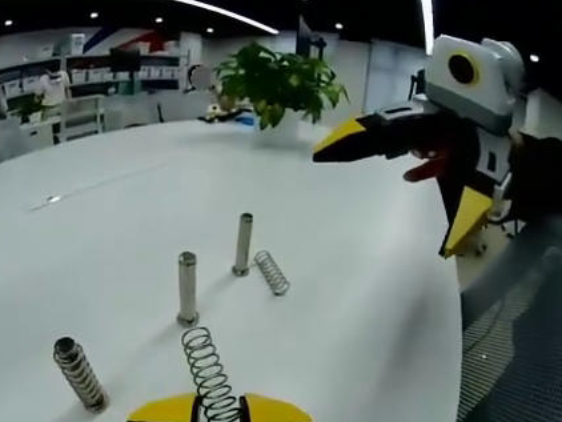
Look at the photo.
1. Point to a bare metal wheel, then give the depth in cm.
not visible
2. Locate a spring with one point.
(208, 372)
